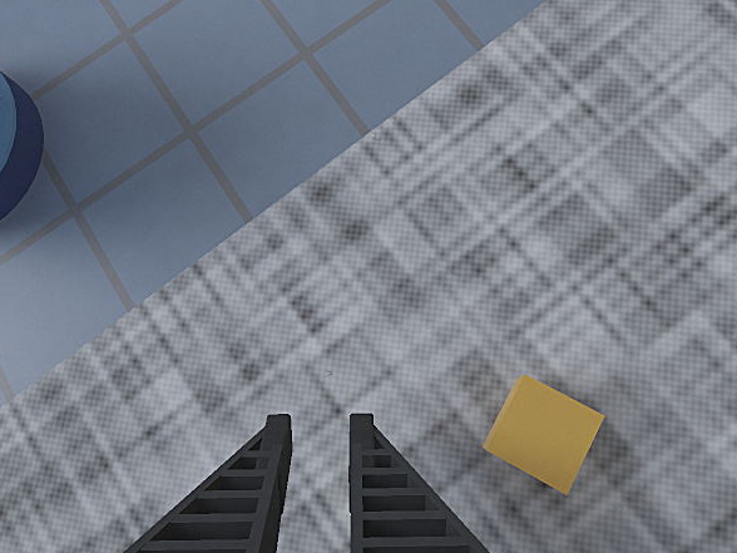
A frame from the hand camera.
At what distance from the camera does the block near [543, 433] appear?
16.5 centimetres.
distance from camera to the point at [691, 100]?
20.1 centimetres.
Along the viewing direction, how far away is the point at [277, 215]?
20.9 centimetres.
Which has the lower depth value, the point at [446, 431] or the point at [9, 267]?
The point at [446, 431].
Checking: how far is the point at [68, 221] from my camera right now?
21.8 centimetres.
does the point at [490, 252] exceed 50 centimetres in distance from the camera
Nope.
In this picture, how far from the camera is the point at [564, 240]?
19.6 centimetres.
